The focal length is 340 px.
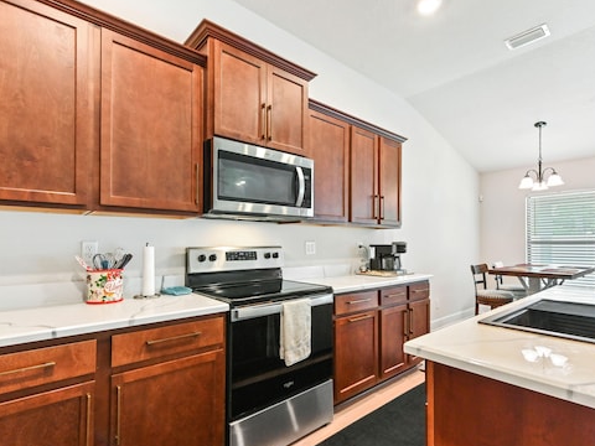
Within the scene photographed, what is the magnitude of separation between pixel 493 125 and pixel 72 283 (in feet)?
15.3

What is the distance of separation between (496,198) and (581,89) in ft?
7.40

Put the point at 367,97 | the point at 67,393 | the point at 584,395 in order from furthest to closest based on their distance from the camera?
the point at 367,97 > the point at 67,393 > the point at 584,395

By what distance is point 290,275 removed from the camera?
2791 millimetres

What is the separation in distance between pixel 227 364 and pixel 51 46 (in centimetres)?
165

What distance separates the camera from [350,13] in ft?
8.65

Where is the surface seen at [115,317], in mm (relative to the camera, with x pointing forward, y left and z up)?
(1440, 746, -395)

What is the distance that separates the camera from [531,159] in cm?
488

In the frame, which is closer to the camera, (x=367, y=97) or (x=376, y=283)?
(x=376, y=283)

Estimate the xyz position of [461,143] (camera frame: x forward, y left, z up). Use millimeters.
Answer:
(4769, -2351, 1133)

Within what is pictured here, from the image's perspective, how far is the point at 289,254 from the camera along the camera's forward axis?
281 centimetres

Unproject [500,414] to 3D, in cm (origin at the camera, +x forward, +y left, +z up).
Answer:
(84, -52, -49)

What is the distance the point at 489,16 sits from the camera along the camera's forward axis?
262 centimetres

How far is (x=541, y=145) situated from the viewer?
4461 mm

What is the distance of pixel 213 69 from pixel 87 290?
1.36m

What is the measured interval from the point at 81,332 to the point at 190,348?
1.49 ft

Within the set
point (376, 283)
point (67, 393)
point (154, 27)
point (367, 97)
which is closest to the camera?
point (67, 393)

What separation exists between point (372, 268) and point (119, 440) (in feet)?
7.92

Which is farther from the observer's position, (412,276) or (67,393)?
(412,276)

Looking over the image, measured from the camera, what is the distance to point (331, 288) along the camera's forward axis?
89.0 inches

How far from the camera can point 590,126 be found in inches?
154

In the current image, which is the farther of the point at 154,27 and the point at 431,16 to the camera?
the point at 431,16

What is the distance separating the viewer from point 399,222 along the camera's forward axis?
132 inches
